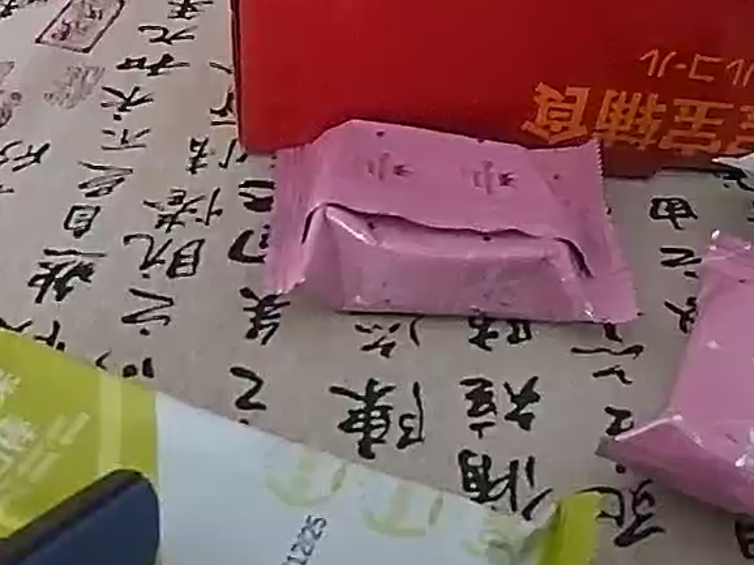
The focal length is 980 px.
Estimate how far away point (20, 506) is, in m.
0.160
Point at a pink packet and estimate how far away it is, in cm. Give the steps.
Position in the image: (392, 217)
Edge pixels: (276, 210), (614, 229)
Size in the image = sqrt((614 - 276)**2 + (229 - 210)**2) = 339 px
True size ~ 8.9 cm
Distance from the camera = focal length * true size / size in the image = 980 * 8.9 / 339 = 25.7 cm
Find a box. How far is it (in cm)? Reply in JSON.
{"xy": [673, 69], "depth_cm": 27.9}
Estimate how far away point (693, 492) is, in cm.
19.6
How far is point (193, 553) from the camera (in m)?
0.160
